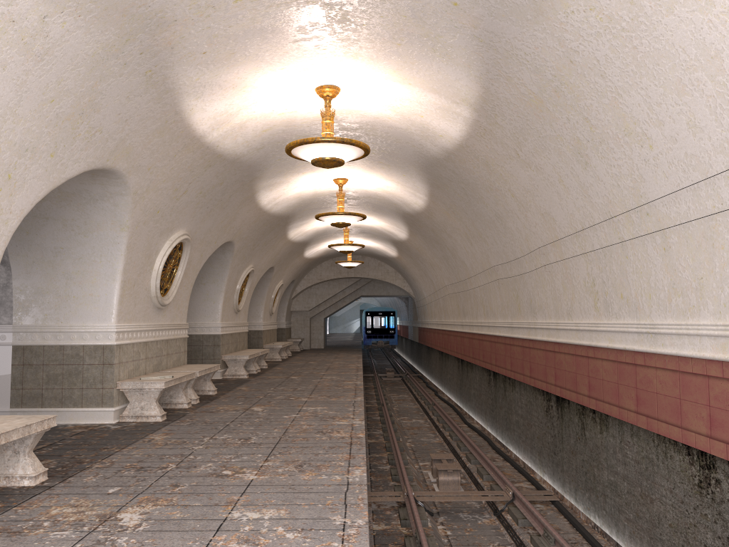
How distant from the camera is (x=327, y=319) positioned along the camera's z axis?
6114 centimetres

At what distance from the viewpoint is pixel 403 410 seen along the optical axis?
16843mm

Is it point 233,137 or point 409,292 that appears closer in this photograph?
point 233,137

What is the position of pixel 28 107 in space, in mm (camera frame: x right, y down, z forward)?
(-2569, -1270, 4822)

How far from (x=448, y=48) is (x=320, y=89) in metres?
2.04

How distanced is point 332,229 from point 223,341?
5853 millimetres

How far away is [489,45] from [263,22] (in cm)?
204

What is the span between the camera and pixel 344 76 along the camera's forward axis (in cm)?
713

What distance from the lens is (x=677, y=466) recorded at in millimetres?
5184

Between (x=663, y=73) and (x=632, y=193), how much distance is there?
135 centimetres

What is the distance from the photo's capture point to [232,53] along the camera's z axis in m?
6.15

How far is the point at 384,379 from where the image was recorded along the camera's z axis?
25.4 meters

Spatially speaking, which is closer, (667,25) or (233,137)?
(667,25)

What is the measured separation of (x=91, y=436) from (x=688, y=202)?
6.28 m

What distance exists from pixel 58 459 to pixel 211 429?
6.18ft

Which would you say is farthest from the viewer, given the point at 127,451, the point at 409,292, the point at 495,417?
the point at 409,292

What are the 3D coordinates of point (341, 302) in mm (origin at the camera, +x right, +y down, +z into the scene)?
(-1063, 1324, 28997)

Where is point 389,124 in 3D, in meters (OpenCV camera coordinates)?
(0.34, -2.03, 8.58)

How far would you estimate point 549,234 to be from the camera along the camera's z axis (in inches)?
298

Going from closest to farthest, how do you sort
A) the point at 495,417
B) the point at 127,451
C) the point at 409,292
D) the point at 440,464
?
the point at 127,451, the point at 440,464, the point at 495,417, the point at 409,292

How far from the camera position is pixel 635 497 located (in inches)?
236

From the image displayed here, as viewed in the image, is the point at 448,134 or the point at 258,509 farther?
the point at 448,134

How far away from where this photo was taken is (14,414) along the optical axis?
787 centimetres
